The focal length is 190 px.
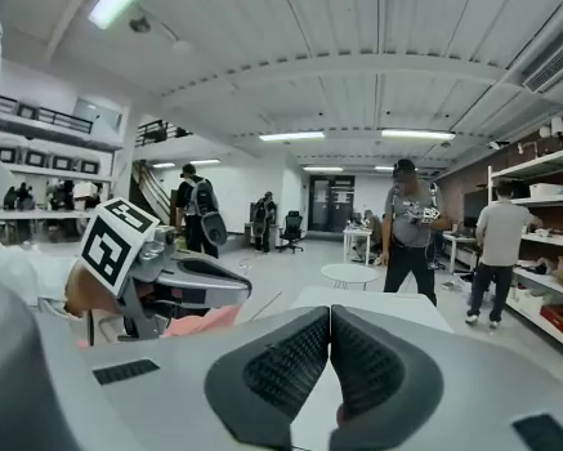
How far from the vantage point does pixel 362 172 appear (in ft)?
17.778

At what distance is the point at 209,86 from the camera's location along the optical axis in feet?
9.018

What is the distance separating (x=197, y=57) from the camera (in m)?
2.182

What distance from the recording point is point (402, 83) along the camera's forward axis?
2056 mm

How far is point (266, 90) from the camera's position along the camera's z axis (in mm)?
2939

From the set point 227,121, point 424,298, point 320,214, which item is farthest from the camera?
point 320,214

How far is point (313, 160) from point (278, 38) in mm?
4279

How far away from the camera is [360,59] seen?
1753 millimetres

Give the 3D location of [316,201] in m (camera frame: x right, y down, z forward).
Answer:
(1.077, -0.746, 6.057)

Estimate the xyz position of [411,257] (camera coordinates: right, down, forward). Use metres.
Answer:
(1.215, 0.326, 1.592)

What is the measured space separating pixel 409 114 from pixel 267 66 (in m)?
2.676

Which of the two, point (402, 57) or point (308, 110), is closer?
point (402, 57)

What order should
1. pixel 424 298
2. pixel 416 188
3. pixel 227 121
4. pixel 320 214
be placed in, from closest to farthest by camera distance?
1. pixel 424 298
2. pixel 416 188
3. pixel 227 121
4. pixel 320 214

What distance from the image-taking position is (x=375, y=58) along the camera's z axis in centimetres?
167.1

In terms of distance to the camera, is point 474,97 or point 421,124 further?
point 421,124

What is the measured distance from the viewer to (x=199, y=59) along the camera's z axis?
7.356ft

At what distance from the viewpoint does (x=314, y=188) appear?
6.036 m

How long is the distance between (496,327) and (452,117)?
3651mm

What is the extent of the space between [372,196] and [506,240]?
14.229 feet

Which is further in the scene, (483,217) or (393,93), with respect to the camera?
(393,93)

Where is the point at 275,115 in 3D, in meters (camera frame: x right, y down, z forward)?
(-0.212, -2.314, 3.838)

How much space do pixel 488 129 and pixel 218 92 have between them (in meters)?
5.290

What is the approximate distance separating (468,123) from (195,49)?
16.062ft
